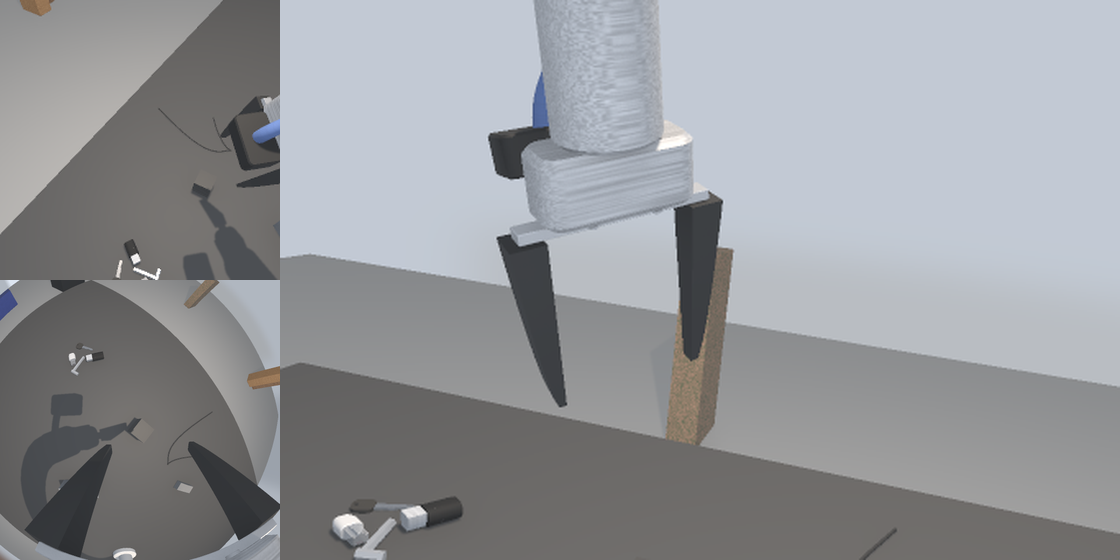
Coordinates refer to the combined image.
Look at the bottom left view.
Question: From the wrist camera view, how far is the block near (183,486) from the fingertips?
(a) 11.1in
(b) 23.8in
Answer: (a)

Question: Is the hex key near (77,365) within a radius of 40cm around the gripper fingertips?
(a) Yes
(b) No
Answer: (a)

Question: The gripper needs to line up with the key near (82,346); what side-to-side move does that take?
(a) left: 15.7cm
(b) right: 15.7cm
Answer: (a)

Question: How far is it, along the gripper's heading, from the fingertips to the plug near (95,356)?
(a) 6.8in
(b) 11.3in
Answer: (a)

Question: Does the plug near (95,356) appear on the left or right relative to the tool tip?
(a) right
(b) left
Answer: (b)

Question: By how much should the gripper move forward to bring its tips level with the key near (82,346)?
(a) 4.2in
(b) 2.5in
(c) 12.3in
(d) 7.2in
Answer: (d)

